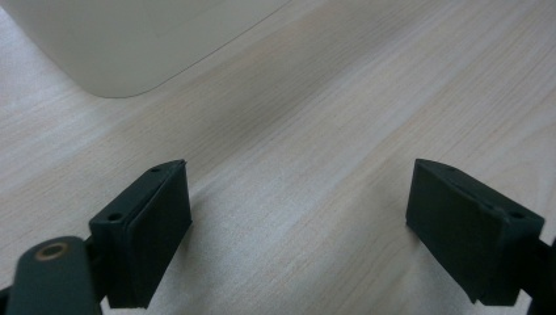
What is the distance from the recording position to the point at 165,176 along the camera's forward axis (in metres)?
0.08

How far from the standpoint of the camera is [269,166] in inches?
4.52

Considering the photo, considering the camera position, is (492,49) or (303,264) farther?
(492,49)

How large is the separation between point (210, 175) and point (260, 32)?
87 mm

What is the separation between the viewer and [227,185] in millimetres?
111

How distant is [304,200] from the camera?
10.8 cm

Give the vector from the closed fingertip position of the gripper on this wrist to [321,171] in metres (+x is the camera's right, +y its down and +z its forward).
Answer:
(0.008, -0.002, 0.001)

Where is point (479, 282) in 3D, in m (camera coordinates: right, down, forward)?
(0.046, 0.028, 0.064)

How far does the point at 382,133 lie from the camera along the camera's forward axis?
0.12 meters

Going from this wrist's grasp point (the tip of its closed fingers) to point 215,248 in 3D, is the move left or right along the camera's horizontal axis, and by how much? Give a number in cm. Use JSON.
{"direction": "left", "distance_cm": 3.1}

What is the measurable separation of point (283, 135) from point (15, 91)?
0.415 ft

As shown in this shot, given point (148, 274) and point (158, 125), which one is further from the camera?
point (158, 125)

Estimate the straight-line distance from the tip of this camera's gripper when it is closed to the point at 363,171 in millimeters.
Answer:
25

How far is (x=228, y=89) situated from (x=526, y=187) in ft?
0.43

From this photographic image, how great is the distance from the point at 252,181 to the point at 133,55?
7.0 cm

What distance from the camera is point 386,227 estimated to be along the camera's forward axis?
10.4cm

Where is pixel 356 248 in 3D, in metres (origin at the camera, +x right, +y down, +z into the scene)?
(0.027, 0.032, 0.100)

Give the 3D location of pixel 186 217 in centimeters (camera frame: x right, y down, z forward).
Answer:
(-3.0, 1.9, 9.2)

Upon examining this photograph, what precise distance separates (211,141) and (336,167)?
5.3 centimetres

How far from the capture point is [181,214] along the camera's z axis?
8.4cm

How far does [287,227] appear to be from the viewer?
10.3 cm

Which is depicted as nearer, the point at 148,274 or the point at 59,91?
the point at 148,274

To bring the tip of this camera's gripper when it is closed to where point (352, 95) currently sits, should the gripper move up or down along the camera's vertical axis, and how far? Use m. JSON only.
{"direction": "up", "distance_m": 0.037}

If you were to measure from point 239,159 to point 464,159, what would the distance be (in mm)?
94

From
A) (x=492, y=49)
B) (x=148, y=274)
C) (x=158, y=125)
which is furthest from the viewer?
(x=492, y=49)

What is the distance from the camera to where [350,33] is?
155 millimetres

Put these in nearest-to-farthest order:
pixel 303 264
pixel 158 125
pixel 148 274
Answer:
pixel 148 274
pixel 303 264
pixel 158 125
